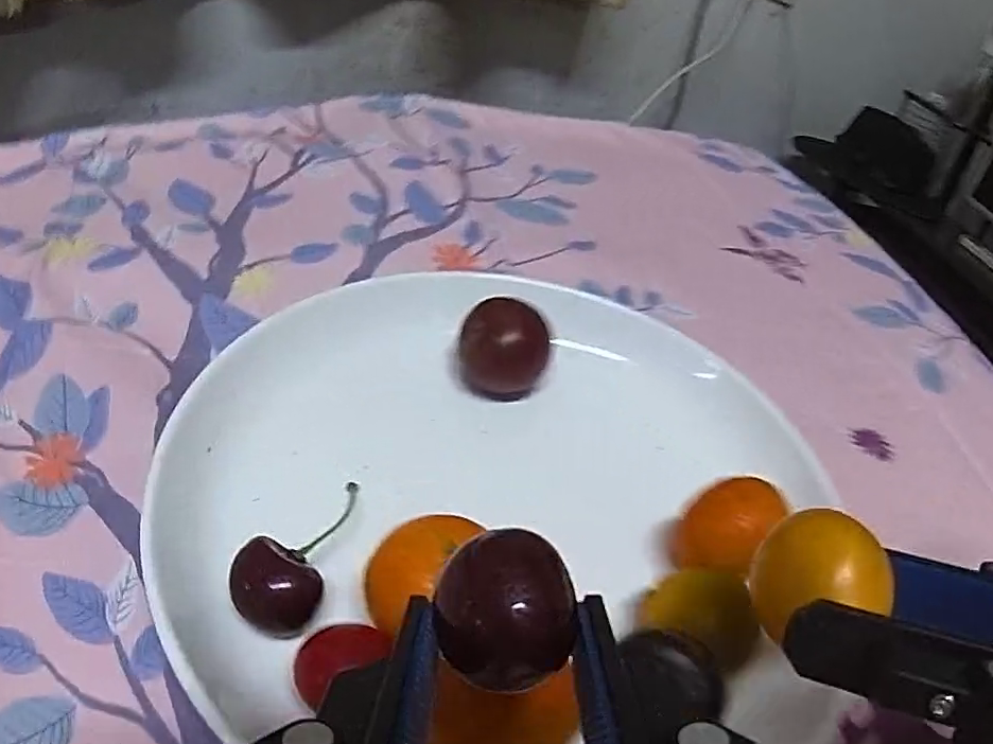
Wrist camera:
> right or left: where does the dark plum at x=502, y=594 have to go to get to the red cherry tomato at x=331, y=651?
Left.
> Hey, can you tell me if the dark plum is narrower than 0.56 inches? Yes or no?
No.
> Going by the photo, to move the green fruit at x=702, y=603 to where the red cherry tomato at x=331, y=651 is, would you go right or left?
Left.
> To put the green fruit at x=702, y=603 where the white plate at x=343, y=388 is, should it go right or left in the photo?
Left.
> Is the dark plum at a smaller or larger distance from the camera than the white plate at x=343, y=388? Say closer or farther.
Closer.
